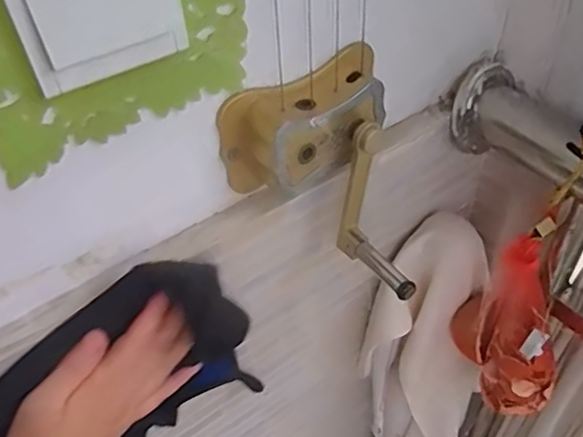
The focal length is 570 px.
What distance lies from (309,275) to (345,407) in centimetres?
29.3

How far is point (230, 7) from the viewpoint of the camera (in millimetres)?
362

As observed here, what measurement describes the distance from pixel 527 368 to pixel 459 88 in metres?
0.276

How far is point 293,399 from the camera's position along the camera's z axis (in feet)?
2.060

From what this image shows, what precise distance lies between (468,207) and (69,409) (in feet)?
1.548

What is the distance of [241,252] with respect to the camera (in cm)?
44.7

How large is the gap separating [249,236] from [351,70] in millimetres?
141

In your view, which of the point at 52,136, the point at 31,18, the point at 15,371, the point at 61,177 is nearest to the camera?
the point at 31,18

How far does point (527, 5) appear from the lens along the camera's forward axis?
1.705 ft

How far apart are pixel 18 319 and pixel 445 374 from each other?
0.451 metres

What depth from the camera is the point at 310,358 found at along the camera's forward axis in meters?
0.599

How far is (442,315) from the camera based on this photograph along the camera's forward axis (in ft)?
1.907

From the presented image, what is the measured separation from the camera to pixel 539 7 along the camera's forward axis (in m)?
0.517

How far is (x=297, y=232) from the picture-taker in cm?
47.5

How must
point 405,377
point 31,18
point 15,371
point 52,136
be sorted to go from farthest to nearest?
point 405,377 > point 15,371 > point 52,136 > point 31,18

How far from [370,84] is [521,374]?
327 mm

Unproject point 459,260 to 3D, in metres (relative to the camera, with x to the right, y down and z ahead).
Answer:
(0.168, 0.044, 0.555)

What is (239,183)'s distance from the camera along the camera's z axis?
43.3 cm

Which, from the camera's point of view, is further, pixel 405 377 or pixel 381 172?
pixel 405 377

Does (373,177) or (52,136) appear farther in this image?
(373,177)

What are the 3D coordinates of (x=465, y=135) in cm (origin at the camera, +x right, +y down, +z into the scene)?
(15.9, -7.1, 52.7)

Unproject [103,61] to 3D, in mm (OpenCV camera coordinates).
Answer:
(-96, -78, 322)

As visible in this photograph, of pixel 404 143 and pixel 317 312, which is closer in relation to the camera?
pixel 404 143
